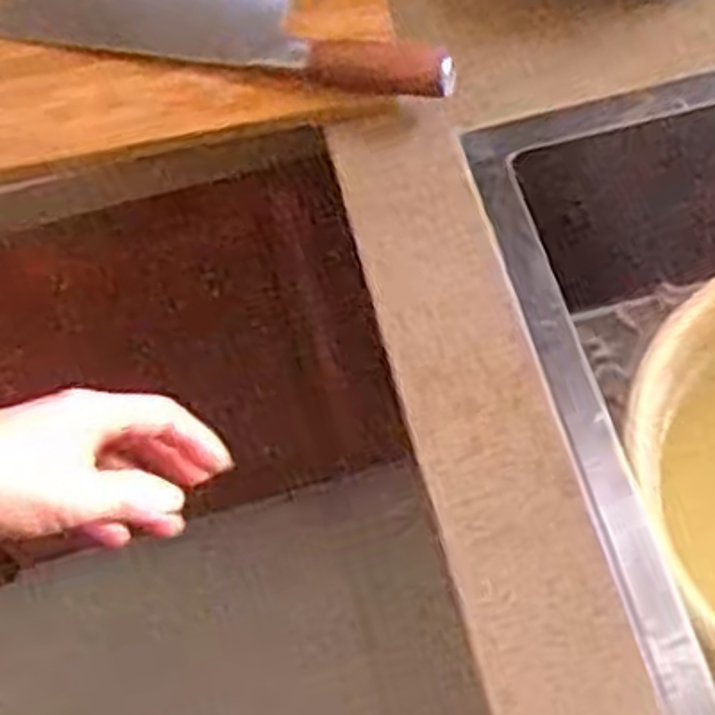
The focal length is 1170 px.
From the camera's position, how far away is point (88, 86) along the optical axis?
74.8 centimetres

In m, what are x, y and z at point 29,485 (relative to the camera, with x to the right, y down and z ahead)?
(-0.127, 0.048, 0.479)

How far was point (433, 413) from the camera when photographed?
63.4 centimetres

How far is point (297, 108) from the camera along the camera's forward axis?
727 millimetres

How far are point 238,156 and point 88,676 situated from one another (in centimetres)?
80.0

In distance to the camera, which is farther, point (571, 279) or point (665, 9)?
point (571, 279)

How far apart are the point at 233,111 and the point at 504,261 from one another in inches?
7.78

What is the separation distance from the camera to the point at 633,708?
0.56 metres

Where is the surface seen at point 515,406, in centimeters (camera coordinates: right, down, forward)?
(8.6, 2.5, 63.4)

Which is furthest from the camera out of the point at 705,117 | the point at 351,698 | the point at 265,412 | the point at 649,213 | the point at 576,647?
the point at 351,698

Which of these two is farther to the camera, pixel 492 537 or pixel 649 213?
pixel 649 213

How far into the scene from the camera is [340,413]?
3.511 feet

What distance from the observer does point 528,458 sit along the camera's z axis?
24.62 inches

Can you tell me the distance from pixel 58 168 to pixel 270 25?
161 mm

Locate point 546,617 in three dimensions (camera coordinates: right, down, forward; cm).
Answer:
(9.3, 12.6, 59.0)

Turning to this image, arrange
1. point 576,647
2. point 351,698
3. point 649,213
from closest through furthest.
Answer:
1. point 576,647
2. point 649,213
3. point 351,698

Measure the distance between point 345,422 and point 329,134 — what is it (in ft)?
1.29

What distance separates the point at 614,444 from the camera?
0.64m

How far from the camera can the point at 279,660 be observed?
136.3 centimetres

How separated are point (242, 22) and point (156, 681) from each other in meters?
0.86

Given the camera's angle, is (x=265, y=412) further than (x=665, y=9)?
Yes

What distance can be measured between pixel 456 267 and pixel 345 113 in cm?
12.7

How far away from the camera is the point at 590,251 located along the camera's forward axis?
0.82 metres
